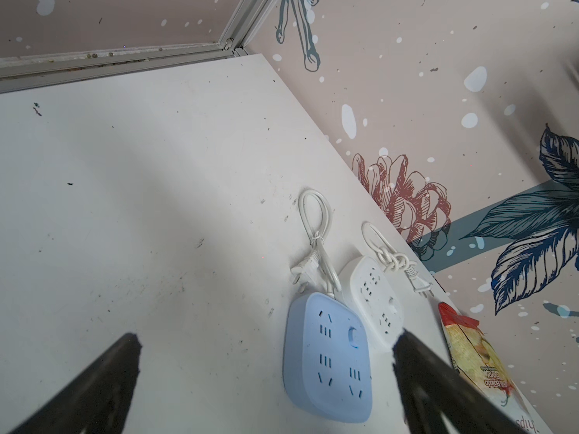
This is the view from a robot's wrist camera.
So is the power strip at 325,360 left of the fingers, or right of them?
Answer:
I'd say right.
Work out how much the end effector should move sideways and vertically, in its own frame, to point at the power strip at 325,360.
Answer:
It's 0.059m to the right and 0.154m down in the gripper's frame.
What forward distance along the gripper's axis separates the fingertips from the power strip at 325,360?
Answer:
The power strip at 325,360 is 0.094m ahead.
